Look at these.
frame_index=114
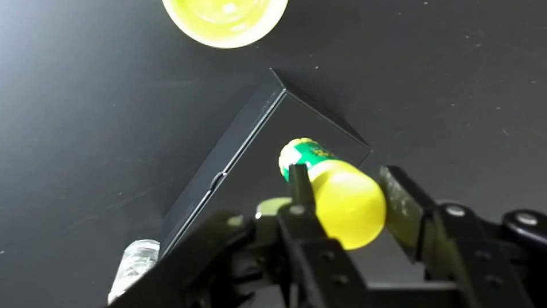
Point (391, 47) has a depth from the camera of forty-one centimetres.
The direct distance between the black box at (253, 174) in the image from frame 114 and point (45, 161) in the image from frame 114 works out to twenty-one centimetres.
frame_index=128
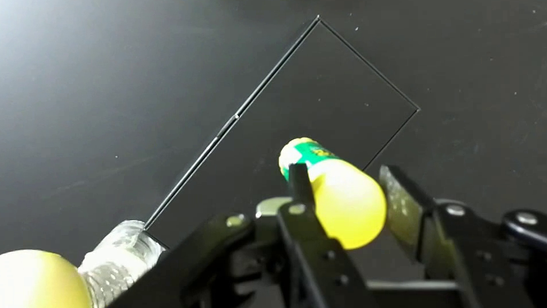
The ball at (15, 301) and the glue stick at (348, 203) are seventeen centimetres apart.
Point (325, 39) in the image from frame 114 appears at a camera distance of forty centimetres.
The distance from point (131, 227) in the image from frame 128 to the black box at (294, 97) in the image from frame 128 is nineteen centimetres.
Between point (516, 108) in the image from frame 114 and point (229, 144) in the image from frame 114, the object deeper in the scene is point (516, 108) in the image from frame 114.
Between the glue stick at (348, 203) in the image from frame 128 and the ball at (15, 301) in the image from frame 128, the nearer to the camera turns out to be the glue stick.
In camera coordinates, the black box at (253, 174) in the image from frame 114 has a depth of thirty-six centimetres.
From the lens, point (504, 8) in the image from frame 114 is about forty-two centimetres away.
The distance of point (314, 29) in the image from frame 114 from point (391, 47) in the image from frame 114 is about eight centimetres.
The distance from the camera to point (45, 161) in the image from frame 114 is forty-one centimetres.
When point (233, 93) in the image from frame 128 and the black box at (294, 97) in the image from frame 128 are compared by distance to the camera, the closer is the black box at (294, 97) in the image from frame 128.
